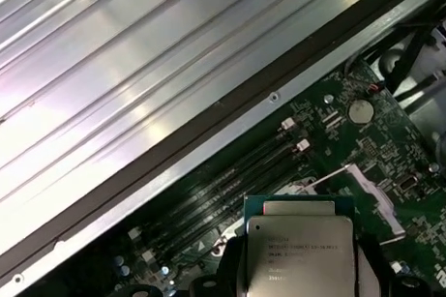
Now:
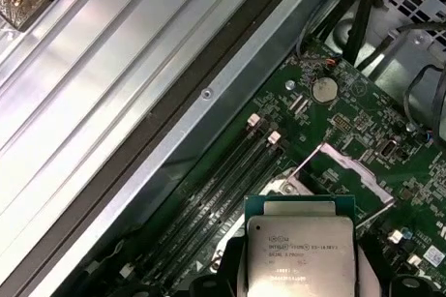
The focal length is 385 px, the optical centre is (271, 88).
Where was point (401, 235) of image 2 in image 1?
[400, 268]
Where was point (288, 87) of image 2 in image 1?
[326, 100]
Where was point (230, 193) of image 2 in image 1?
[247, 186]
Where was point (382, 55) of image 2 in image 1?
[422, 92]
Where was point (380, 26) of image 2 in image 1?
[426, 64]
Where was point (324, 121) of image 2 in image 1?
[352, 141]
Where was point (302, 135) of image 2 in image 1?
[328, 149]
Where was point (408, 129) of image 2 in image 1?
[430, 169]
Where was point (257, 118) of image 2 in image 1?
[292, 123]
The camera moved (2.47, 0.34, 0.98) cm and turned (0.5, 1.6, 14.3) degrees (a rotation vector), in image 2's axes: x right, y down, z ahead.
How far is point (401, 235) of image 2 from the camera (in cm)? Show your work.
In image 1: (400, 268)
Lens distortion: small
Without the rotation = (400, 268) rotated by (-0.5, -1.6, -14.3) degrees = (429, 234)
Shift in x = 429 - 401 = 28 px
Pixels from centre = 429 - 271 = 158 px
Depth = (focal length * move right - pixels from centre * move ahead) / shift = (385 * 2.47 - 158 * 0.98) / 28 = (950.95 - 154.84) / 28 = 796.11 / 28 = 28.4 cm
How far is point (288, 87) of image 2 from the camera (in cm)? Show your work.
In image 1: (326, 100)
Lens distortion: small
Without the rotation = (326, 100) rotated by (-0.5, -1.6, -14.3) degrees = (317, 91)
Shift in x = 317 - 288 = 29 px
Pixels from centre = 317 - 271 = 46 px
Depth = (focal length * move right - pixels from centre * move ahead) / shift = (385 * 2.47 - 46 * 0.98) / 29 = (950.95 - 45.08) / 29 = 905.87 / 29 = 31.2 cm
